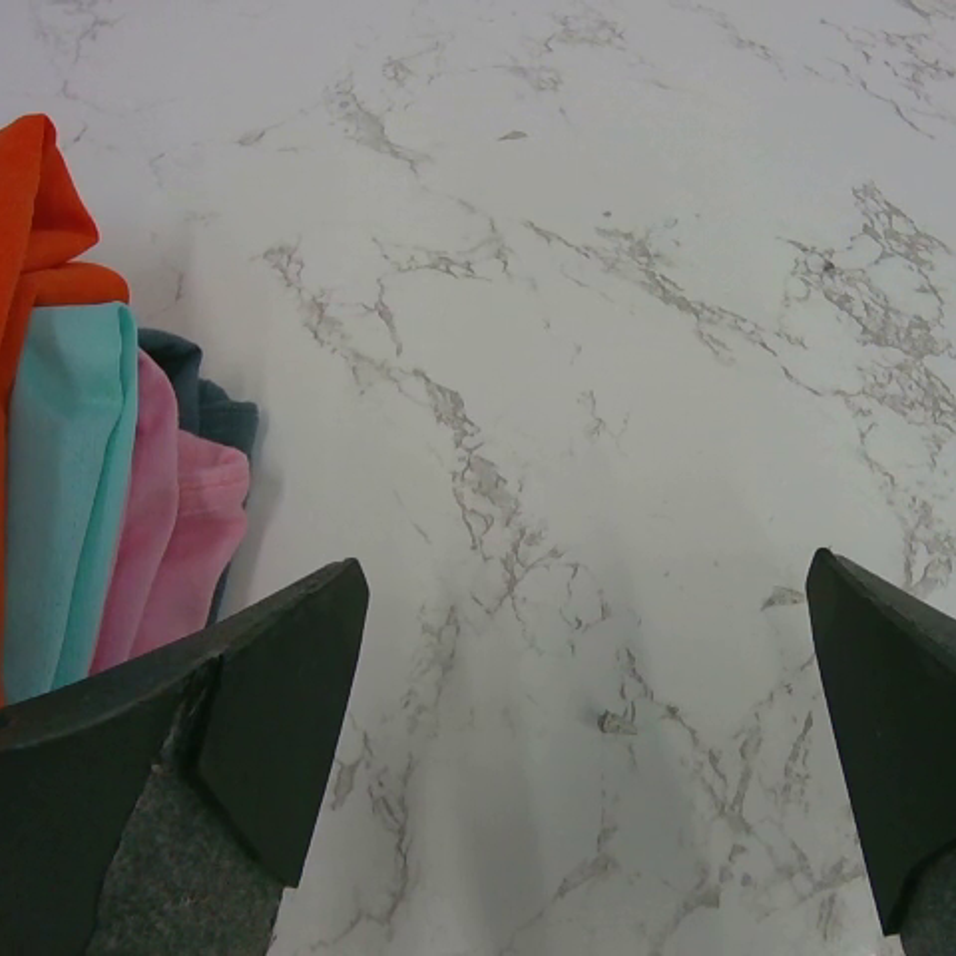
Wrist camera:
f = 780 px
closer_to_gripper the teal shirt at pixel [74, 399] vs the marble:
The teal shirt.
